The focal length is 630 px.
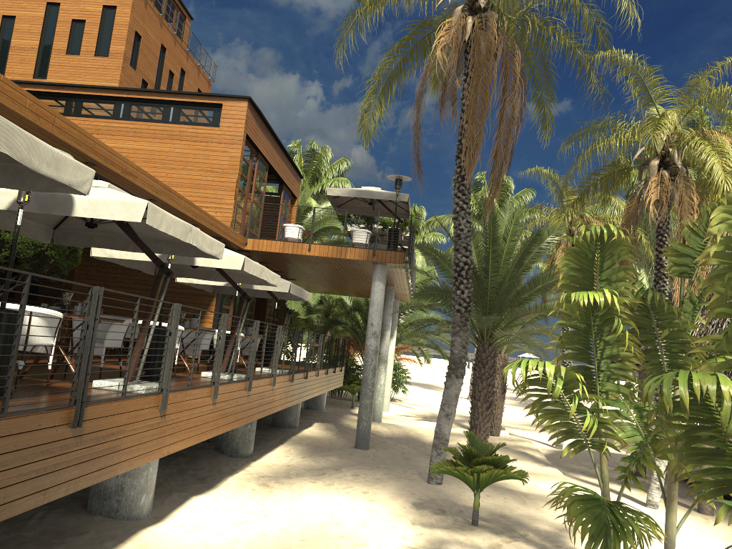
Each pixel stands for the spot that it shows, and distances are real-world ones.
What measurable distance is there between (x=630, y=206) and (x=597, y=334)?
32.1 feet

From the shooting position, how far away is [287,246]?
16.7 metres

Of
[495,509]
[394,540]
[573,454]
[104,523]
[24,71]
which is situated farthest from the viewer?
[24,71]

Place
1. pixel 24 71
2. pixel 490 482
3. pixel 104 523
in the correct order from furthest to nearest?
pixel 24 71 > pixel 490 482 > pixel 104 523

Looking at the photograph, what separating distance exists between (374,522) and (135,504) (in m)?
3.33

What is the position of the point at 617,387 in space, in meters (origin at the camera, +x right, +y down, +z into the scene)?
(2.56, 1.27, 6.43)

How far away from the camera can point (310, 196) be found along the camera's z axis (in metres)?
43.5

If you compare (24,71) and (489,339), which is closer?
(489,339)

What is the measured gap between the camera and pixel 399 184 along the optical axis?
17.2m

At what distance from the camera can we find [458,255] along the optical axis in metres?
13.1

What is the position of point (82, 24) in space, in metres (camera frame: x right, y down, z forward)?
(-12.08, -10.13, 27.02)

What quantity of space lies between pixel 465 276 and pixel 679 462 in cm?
880

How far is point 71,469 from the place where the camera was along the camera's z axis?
17.0 ft

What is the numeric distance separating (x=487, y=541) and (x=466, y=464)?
1.34 m

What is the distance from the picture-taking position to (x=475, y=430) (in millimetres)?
14061

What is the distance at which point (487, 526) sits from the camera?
976 cm

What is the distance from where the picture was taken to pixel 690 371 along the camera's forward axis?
3616 mm

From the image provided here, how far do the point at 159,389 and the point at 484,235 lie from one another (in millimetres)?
9590

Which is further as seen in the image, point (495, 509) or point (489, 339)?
point (489, 339)

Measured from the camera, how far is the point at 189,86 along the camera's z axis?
3365cm

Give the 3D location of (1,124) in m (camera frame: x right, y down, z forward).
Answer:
(-2.23, -0.84, 3.87)

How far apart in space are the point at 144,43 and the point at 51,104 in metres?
11.7
